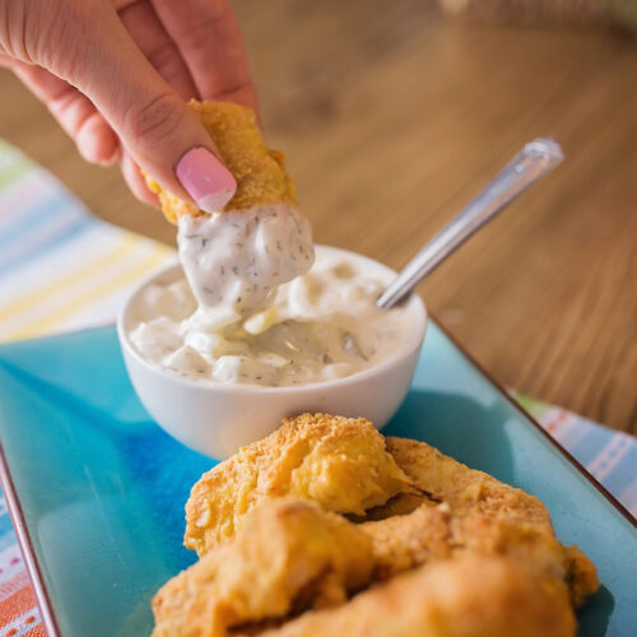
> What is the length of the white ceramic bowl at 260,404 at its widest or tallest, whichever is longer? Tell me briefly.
Best guess, 74 millimetres.
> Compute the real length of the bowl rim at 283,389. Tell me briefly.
Estimated 85 millimetres.
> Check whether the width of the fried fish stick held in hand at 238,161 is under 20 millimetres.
nope
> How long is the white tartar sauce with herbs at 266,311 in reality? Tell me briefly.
Roughly 79 millimetres.
